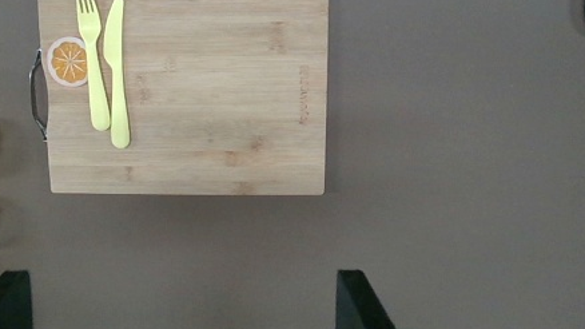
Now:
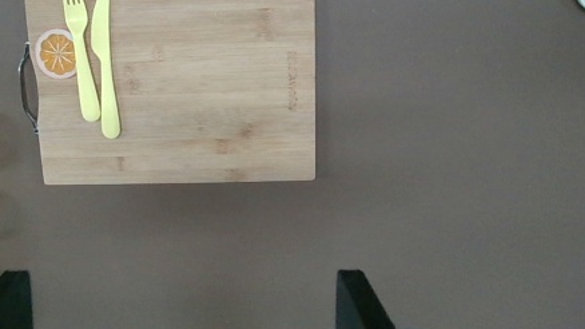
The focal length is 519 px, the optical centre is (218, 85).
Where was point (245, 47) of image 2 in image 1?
[257, 60]
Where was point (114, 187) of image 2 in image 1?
[121, 197]
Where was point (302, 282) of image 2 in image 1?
[307, 298]
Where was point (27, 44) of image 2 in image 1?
[39, 51]
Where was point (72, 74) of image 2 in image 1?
[83, 82]
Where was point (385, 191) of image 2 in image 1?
[393, 208]
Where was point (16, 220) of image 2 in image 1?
[21, 227]
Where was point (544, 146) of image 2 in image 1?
[553, 166]
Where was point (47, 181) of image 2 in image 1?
[54, 189]
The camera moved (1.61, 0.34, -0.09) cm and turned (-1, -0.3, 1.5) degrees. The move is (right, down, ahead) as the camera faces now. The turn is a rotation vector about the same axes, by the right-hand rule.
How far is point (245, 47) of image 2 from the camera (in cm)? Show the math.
Same point in image 1: (257, 60)
Lens distortion: small
Corrected for the turn = (257, 60) rotated by (1, 0.3, -1.5) degrees = (259, 50)
Disparity in x = 259 - 245 = 14 px
Pixels from centre = 259 - 218 = 41 px
Depth = (focal length * move right - pixels from centre * move ahead) / disparity = (519 * 1.61 - 41 * (-0.09)) / 14 = (835.59 - (-3.69)) / 14 = 839.28 / 14 = 59.9 cm
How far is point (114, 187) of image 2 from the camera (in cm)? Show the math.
Same point in image 1: (121, 197)
Lens distortion: small
Corrected for the turn = (121, 197) rotated by (1, 0.3, -1.5) degrees = (127, 190)
Disparity in x = 127 - 114 = 13 px
Pixels from centre = 127 - 218 = -91 px
Depth = (focal length * move right - pixels from centre * move ahead) / disparity = (519 * 1.61 - (-91) * (-0.09)) / 13 = (835.59 - 8.19) / 13 = 827.4 / 13 = 63.6 cm
